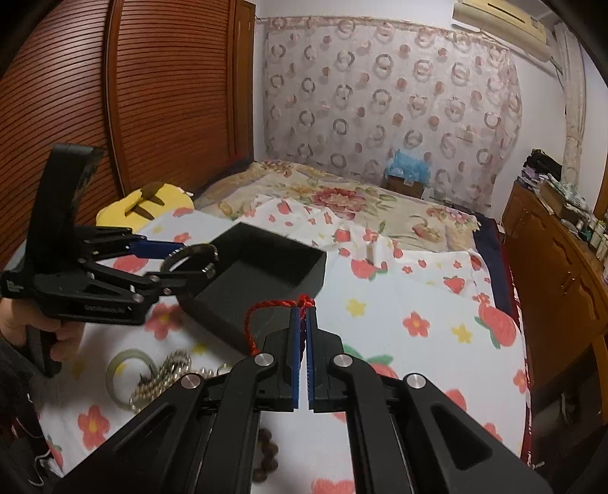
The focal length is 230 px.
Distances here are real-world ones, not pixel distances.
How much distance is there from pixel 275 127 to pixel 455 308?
7.408ft

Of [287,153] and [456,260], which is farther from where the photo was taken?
[287,153]

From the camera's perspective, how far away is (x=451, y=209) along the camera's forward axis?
1.116 m

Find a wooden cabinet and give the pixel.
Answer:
(562, 273)

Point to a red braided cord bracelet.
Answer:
(266, 306)

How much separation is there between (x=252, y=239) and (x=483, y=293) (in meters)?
0.777

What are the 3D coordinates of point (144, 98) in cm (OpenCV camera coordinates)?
(-63.2, -63.1, 60.6)

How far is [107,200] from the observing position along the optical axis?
0.671m

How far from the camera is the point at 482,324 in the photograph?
0.773 ft

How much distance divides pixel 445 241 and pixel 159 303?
104.5 centimetres

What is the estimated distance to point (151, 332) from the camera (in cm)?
22.4

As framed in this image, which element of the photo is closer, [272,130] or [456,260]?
[456,260]

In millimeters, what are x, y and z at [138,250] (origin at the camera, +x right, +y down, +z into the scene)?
(-156, -5, 183)

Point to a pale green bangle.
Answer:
[125,364]

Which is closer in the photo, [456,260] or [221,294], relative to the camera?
[221,294]

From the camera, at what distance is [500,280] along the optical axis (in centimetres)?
68.4

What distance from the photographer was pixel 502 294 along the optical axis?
626 mm

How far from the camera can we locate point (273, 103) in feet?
6.160

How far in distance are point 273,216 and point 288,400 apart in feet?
2.906

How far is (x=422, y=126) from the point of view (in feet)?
4.947
